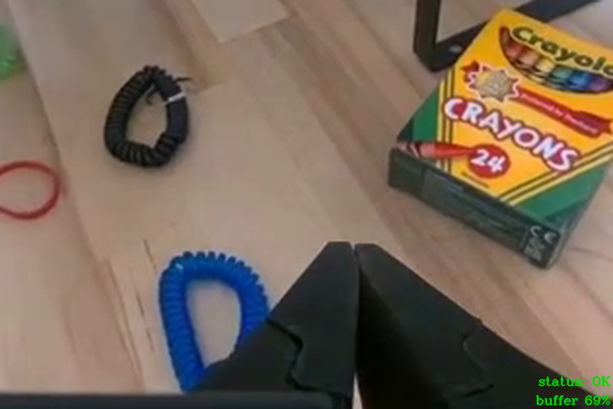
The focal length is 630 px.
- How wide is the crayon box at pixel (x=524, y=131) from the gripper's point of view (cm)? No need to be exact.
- Approximately 7 cm.
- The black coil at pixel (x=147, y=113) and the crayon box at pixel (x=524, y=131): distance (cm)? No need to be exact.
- Approximately 17 cm.
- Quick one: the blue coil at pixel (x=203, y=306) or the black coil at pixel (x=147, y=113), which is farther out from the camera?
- The black coil.
